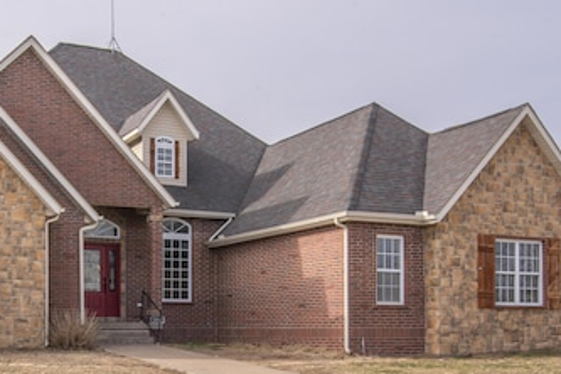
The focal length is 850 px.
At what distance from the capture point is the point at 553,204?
2120 cm

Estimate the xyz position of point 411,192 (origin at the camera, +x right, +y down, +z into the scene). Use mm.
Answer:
(3006, 151, 19911)

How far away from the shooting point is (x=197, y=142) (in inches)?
1030

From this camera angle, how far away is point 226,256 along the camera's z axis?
2318cm

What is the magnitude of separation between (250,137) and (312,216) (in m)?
9.25

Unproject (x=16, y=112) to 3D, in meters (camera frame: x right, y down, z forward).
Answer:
(-6.40, -1.83, 20.21)

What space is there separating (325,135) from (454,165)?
4.75 m

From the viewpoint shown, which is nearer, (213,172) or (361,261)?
(361,261)

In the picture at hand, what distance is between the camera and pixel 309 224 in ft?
63.4

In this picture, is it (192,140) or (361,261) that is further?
(192,140)

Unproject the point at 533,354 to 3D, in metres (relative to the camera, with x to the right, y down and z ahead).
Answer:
(5.62, 3.75, 19.27)

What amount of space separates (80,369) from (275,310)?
8439 mm

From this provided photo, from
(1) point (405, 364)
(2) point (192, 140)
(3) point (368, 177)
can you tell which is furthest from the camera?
(2) point (192, 140)

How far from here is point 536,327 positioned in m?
20.6

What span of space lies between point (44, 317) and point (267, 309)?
6095mm

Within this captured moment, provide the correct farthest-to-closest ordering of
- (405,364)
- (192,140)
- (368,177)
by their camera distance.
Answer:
1. (192,140)
2. (368,177)
3. (405,364)

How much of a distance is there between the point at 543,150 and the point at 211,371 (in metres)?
11.0

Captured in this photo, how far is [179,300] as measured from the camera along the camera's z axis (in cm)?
2289

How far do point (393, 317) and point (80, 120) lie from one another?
891cm

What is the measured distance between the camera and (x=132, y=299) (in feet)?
71.7

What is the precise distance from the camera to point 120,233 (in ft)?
72.6

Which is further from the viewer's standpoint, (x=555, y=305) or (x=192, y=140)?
(x=192, y=140)

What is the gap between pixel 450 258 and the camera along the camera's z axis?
63.2 feet
